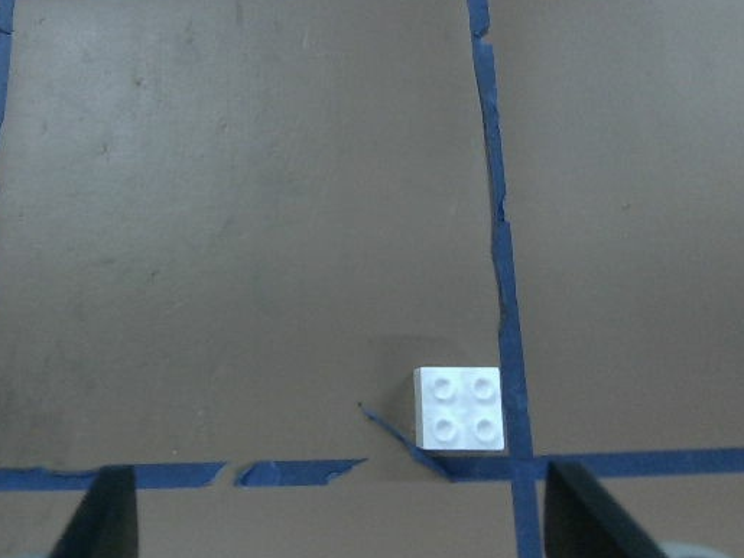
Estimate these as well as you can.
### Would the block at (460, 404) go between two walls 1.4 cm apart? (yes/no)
no

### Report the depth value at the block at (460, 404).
Roughly 26.7 cm from the viewpoint.

